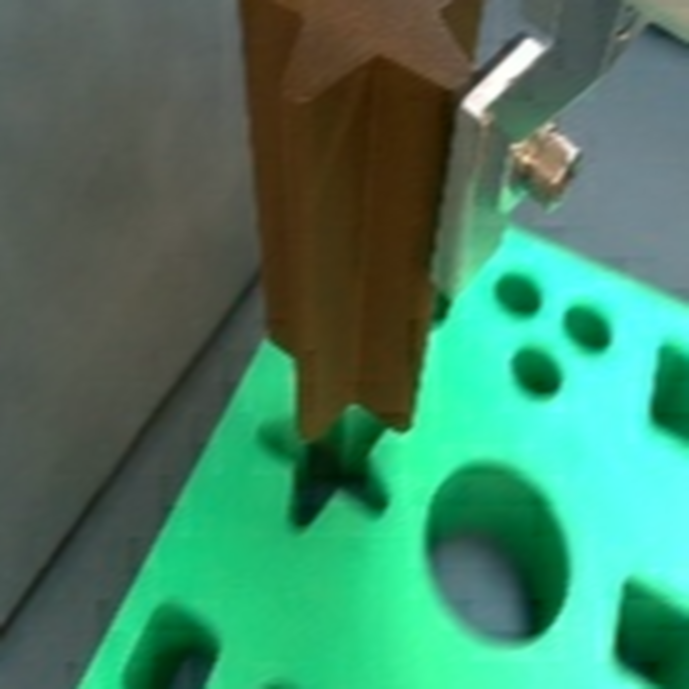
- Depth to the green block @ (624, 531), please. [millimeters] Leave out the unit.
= 231
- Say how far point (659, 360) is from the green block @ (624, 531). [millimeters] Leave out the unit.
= 74
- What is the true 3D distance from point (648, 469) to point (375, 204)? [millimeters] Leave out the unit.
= 170
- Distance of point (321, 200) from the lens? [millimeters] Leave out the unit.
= 120
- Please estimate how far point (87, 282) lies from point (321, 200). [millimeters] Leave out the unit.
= 194
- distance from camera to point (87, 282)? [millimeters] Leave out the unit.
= 278
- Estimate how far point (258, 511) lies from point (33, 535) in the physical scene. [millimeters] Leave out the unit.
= 108
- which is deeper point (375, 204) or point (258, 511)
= point (258, 511)
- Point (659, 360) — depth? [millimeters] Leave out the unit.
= 275
